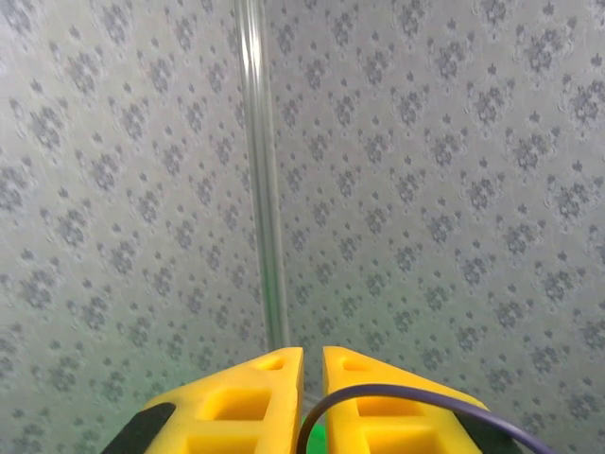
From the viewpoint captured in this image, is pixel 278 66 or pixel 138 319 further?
pixel 278 66

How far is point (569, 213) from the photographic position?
50.9cm

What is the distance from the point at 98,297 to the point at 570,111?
0.693 m

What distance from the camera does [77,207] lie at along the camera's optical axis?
49.3 cm

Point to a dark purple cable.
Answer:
(406,391)

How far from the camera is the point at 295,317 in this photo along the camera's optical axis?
33.94 inches

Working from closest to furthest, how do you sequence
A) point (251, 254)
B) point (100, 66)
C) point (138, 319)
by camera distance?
point (100, 66) < point (138, 319) < point (251, 254)

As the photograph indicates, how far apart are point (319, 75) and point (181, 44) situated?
9.20 inches

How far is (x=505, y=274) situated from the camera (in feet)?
1.903

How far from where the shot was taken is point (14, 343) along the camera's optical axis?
0.451 m

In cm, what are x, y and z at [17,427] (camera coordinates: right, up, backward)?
(-36.6, -25.3, -46.5)

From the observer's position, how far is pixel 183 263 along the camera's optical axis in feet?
2.141

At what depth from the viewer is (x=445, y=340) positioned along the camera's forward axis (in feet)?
2.197

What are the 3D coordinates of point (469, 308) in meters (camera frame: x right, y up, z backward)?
(0.276, -0.138, -0.628)

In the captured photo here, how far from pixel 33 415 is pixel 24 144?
1.139 ft

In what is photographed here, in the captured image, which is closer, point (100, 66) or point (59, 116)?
point (59, 116)

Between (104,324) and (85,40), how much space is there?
1.287ft

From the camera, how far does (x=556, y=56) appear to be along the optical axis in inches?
18.39
